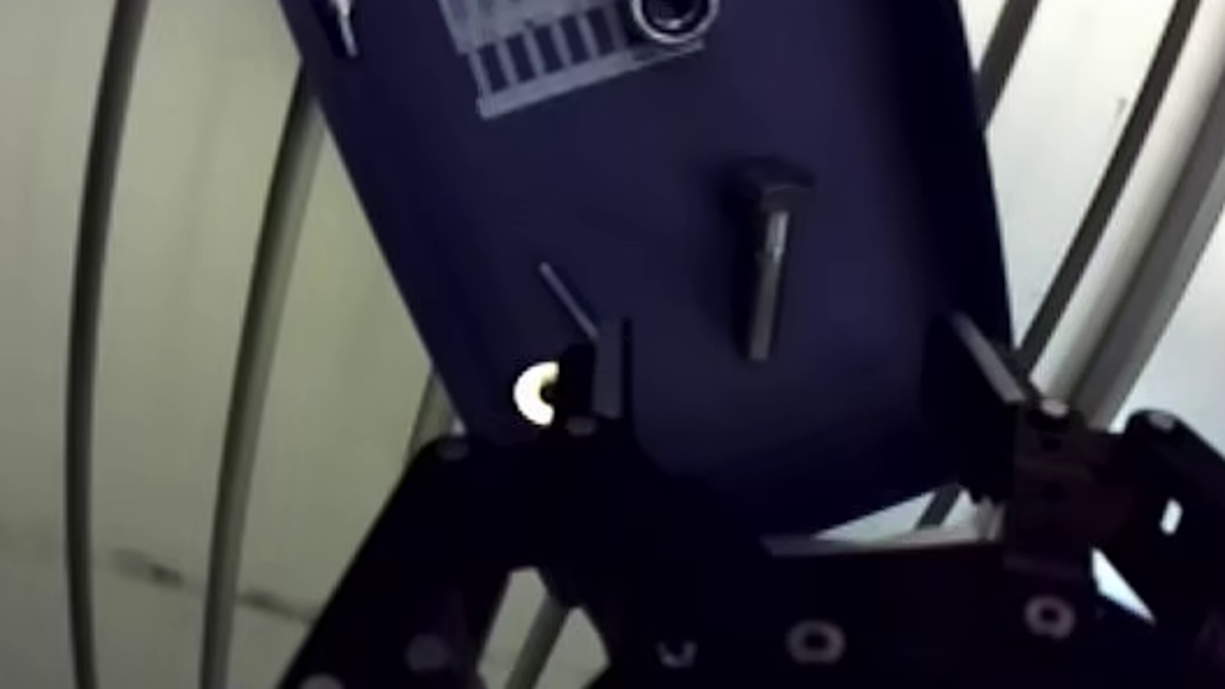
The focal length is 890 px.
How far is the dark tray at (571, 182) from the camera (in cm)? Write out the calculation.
True size: about 12.8 cm
Edge pixels: (362, 201), (971, 90)
Size in the image = sqrt((971 - 362)^2 + (201 - 90)^2) = 619 px
Distance from the camera = focal length * true size / size in the image = 890 * 12.8 / 619 = 18.4 cm
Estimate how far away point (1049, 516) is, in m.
0.099
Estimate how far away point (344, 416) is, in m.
0.222
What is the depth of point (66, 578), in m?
0.237
